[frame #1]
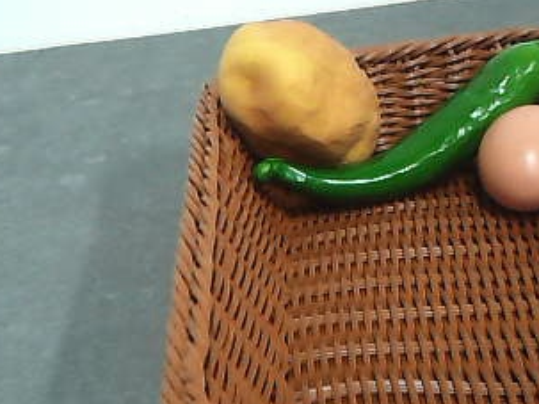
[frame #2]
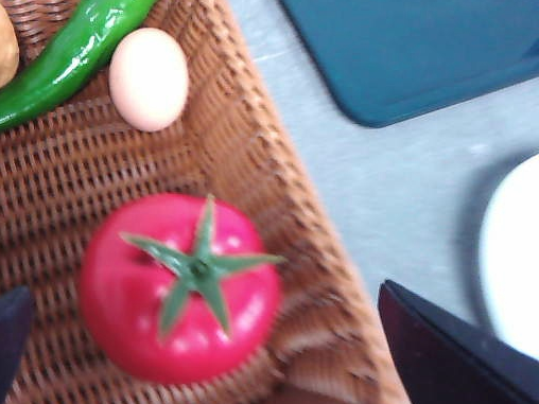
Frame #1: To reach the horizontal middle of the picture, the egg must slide left.
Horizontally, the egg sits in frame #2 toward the left.
